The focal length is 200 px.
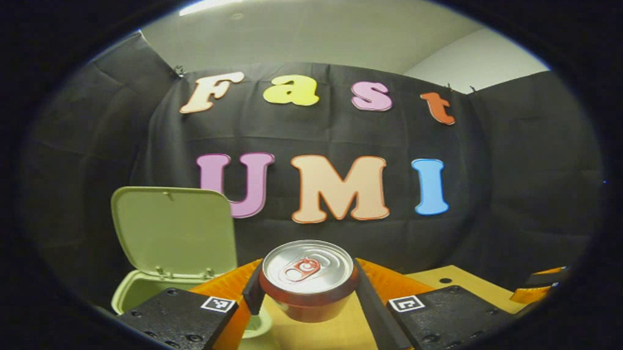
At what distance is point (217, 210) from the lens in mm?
260

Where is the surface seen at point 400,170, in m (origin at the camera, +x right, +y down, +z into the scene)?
(0.355, -0.023, 0.710)

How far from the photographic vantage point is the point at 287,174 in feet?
2.27

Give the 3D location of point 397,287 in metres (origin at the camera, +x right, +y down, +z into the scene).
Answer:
(0.051, 0.074, 0.086)

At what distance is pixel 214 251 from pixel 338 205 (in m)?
0.49

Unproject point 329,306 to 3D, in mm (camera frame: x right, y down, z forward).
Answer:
(12, 95, 96)

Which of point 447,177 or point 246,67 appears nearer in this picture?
point 447,177

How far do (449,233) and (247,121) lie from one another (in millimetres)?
1030

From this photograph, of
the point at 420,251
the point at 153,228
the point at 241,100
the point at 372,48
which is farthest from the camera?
the point at 372,48

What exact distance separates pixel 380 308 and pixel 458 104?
3.961 ft

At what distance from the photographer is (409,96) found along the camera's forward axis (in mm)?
792

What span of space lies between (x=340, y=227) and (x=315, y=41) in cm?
214.0

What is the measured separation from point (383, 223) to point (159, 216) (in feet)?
2.28

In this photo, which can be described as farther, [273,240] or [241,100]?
[241,100]

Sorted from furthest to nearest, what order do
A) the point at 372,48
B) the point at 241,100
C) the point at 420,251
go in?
the point at 372,48
the point at 241,100
the point at 420,251

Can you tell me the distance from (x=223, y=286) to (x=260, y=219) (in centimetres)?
61.6

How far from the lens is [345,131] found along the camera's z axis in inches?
29.99

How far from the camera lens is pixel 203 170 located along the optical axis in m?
0.68

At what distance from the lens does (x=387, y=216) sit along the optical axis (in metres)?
0.68

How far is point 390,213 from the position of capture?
0.68 metres

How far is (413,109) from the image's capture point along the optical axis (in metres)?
0.77

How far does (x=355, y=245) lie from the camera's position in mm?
676

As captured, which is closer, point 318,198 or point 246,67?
point 318,198
